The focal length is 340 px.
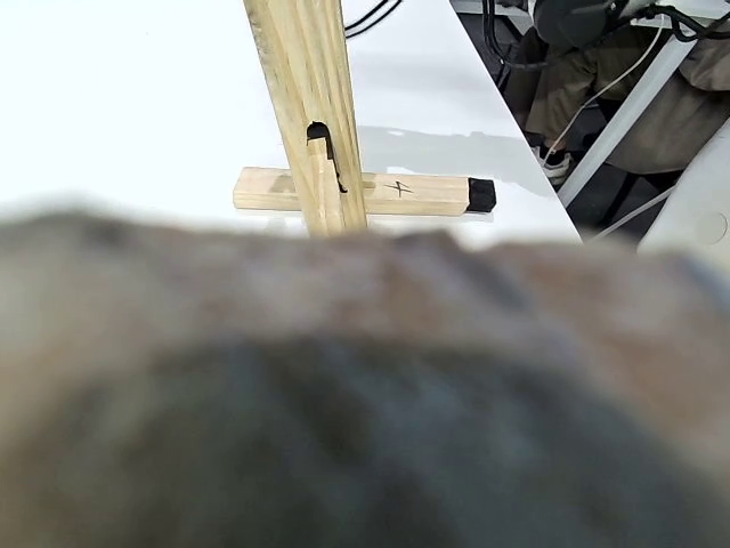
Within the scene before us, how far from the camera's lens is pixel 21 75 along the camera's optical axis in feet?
1.12

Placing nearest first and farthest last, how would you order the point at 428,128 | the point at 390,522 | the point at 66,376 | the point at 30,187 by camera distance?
the point at 390,522
the point at 66,376
the point at 30,187
the point at 428,128

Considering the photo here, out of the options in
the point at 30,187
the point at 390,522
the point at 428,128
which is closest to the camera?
the point at 390,522

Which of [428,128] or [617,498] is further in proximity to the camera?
[428,128]

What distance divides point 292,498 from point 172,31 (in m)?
0.55

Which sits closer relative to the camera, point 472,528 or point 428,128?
point 472,528

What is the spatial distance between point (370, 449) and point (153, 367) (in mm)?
60

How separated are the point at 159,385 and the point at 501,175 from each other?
374mm

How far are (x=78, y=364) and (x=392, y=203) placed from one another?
250 millimetres

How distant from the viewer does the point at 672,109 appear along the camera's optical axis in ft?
2.74

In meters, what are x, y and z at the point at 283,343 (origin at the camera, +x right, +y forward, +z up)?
(-0.024, 0.102, -0.013)

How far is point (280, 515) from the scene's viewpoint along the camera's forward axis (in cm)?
6.2

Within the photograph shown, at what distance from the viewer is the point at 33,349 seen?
93 millimetres

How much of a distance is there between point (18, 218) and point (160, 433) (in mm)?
167

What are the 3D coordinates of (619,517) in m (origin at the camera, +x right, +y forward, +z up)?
(0.055, 0.074, -0.047)

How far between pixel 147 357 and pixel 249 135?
312 millimetres

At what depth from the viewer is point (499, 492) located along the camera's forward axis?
7.2 centimetres

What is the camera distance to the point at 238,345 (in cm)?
9.9

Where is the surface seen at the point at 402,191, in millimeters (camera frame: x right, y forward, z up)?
(32, 300, 94)

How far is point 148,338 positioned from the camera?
0.326 ft

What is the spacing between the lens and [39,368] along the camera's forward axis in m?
0.09

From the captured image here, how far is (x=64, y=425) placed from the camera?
0.244 ft
